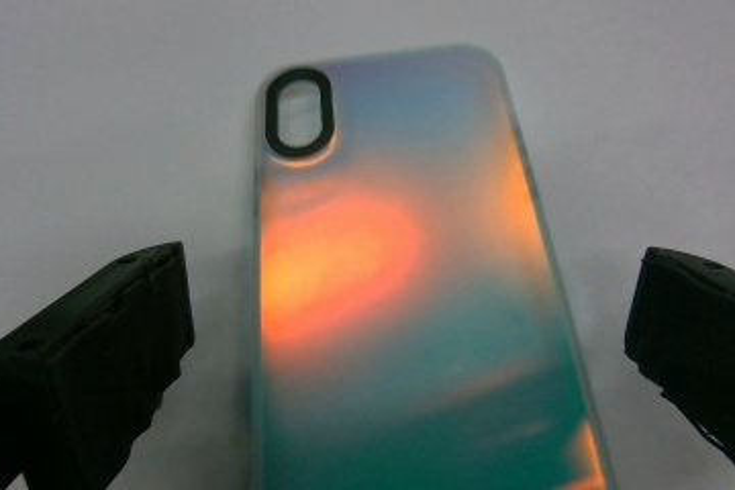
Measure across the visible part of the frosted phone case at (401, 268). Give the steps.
Actual size ≈ 6.9 cm
Edges: (260, 268), (552, 268)
Size in the image = 552 − 260 = 292 px
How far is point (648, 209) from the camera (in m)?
0.121
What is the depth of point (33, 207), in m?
0.131
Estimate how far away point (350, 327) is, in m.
0.095
